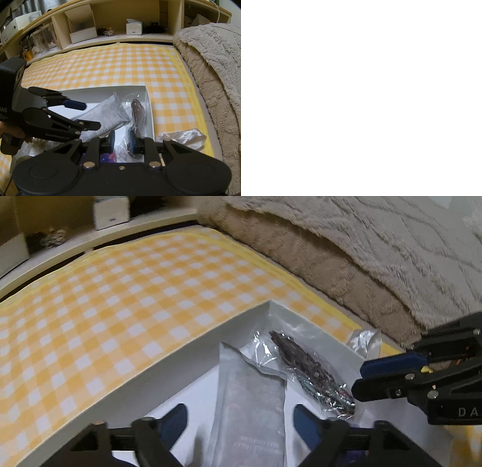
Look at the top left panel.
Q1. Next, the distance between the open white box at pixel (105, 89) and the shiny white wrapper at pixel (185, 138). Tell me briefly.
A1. About 8.4 inches apart.

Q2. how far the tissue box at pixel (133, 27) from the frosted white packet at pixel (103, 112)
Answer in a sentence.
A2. I get 21.3 inches.

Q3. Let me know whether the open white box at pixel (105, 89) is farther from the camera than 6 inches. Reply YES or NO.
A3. YES

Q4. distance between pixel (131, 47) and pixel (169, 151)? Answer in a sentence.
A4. I'd say 19.8 inches.

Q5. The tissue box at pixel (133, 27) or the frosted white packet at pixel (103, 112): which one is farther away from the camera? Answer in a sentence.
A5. That would be the tissue box.

